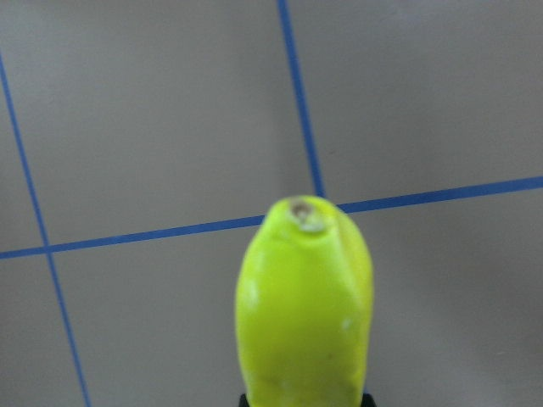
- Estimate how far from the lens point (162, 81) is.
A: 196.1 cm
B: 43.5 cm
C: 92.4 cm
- B
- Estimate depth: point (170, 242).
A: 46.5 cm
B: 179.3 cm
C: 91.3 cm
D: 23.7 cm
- A
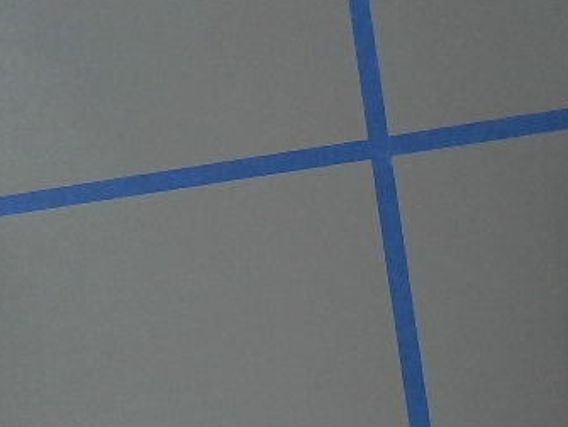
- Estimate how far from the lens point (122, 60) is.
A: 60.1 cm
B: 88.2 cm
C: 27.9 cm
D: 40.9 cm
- D
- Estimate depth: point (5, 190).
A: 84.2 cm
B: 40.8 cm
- B
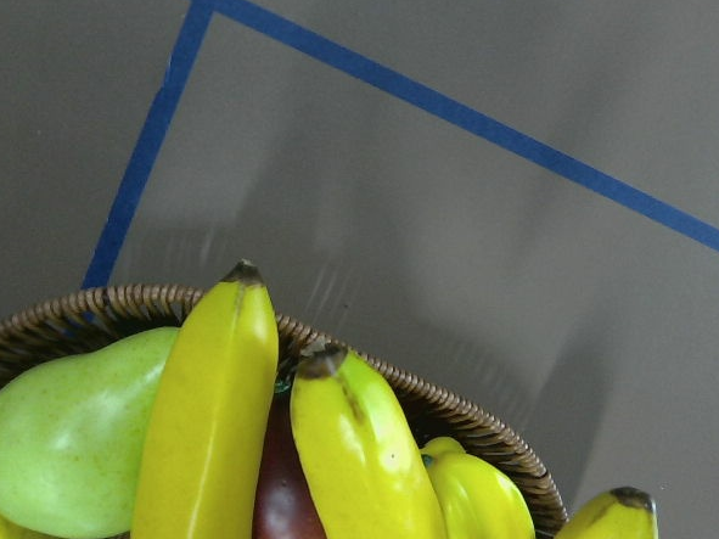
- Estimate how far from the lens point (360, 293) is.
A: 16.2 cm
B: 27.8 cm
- B
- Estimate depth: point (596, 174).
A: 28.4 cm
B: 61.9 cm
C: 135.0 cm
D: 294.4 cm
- A
